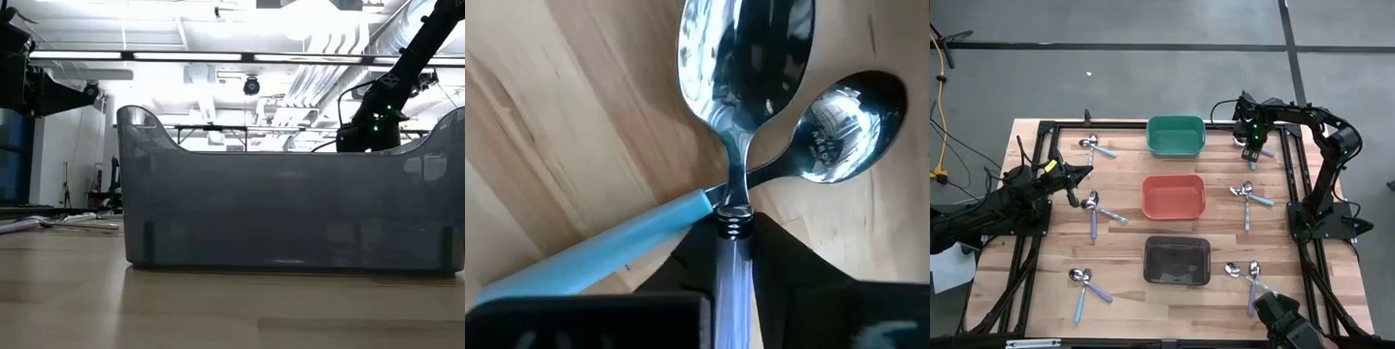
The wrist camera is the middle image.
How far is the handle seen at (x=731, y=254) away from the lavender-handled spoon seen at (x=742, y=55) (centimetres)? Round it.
5 centimetres
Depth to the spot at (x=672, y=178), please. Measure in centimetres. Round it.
10 centimetres
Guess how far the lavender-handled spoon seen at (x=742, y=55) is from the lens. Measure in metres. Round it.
0.08 metres
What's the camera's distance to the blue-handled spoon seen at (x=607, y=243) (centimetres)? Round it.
9 centimetres
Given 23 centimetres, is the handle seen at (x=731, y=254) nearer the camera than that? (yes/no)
yes
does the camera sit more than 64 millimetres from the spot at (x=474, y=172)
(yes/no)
yes
